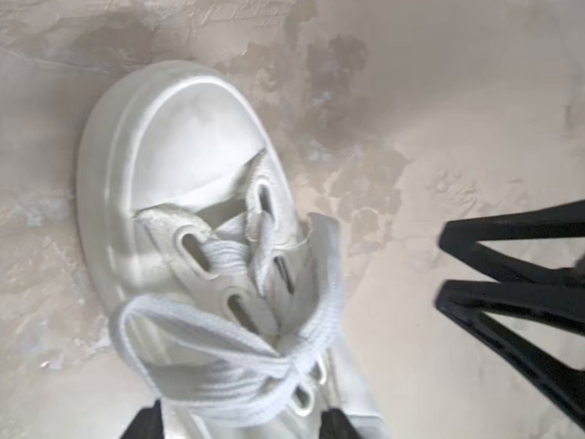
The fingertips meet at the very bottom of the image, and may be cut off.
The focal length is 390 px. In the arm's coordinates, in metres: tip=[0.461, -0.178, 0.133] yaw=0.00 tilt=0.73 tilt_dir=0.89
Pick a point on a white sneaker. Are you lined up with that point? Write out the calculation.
White sneaker: at (219, 287)
Where the gripper would land if it went straight down: (172, 378)
Gap right in the picture ≈ 0.026 m
Gap up in the picture ≈ 0.026 m
Picture right, in the arm's axes = (cos(yaw), sin(yaw)) = (cos(0.00), sin(0.00)) = (1.000, 0.000)
Picture up, in the arm's axes = (-sin(yaw), cos(yaw)) = (0.000, 1.000)
Move = gap right × picture right + gap up × picture up = 0.026 × (1.000, 0.000) + 0.026 × (0.000, 1.000) = (0.026, 0.026) m
New position = tip + move = (0.461, -0.178) + (0.026, 0.026) = (0.487, -0.152) m
Distance to move = √(0.026² + 0.026²) = 0.037 m
Lined up (within 0.02 m)? 0.037 ≥ 0.02, so no
